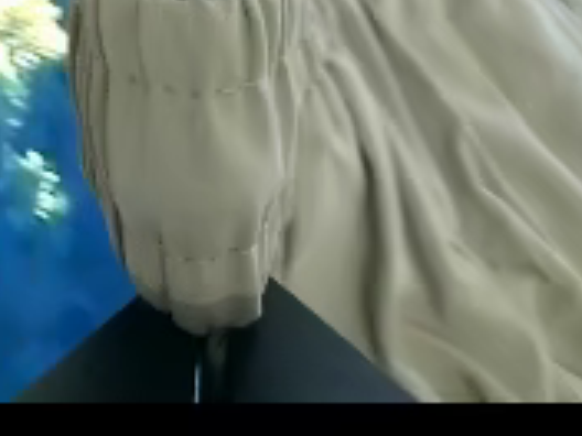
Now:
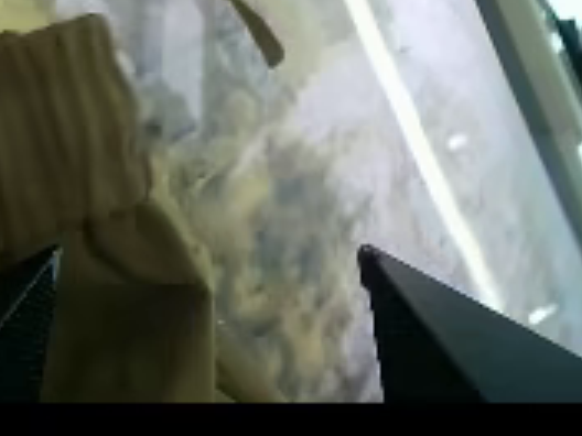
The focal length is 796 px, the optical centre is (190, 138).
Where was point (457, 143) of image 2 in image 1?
out of view
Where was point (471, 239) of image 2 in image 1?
out of view
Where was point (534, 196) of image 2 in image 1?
out of view
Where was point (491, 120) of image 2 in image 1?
out of view
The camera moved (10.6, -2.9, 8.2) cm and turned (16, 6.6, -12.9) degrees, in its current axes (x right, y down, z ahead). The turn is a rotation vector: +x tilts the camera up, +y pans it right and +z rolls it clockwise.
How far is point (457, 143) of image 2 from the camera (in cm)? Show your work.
Match in image 1: out of view, so can't triangulate
Depth by eye ≈ 52.8 cm
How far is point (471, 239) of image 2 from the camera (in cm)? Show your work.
Match in image 1: out of view, so can't triangulate
Depth by eye ≈ 50.6 cm
